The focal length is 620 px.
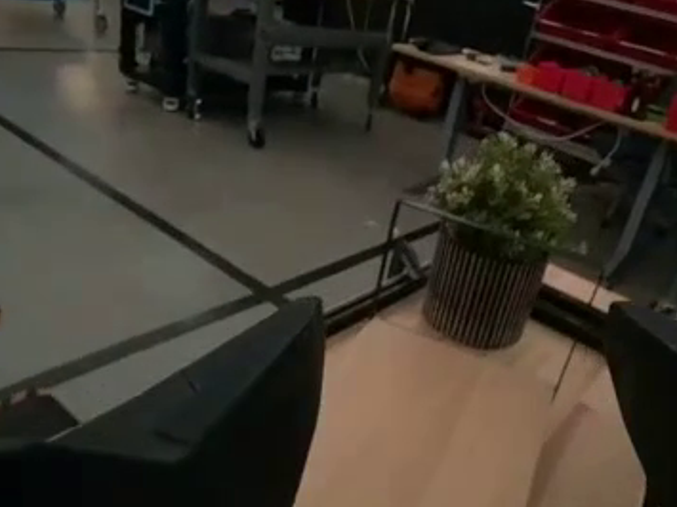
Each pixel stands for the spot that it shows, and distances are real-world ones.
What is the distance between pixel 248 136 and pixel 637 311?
390.6cm

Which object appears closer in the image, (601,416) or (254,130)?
(601,416)

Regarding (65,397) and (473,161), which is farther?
(65,397)

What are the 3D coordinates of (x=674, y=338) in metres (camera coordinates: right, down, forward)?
(0.049, 0.012, 0.085)

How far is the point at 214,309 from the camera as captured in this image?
2.252 m

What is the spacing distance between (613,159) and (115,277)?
103.69 inches

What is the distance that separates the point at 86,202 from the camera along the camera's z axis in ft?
9.283

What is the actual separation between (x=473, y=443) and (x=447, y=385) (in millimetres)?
73

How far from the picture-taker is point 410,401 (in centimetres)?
54.5

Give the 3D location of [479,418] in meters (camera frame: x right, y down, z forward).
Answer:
(0.124, 0.145, 0.537)

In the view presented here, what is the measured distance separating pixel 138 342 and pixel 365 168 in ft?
6.835

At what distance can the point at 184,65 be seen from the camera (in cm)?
411.4

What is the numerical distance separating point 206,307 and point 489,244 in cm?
173.0

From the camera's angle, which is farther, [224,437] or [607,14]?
[607,14]

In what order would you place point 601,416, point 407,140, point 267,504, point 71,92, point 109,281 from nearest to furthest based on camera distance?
1. point 267,504
2. point 601,416
3. point 109,281
4. point 71,92
5. point 407,140

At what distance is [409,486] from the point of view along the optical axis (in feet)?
1.498

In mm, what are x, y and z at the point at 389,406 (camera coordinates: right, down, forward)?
(45, 131, 533)

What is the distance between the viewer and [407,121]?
4.971 meters

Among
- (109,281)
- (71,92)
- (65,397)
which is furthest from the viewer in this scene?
(71,92)

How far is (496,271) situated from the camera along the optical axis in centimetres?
66.4

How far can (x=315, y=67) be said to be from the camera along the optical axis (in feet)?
14.127

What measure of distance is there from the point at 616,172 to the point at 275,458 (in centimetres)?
377.7

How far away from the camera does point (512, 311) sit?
0.690m
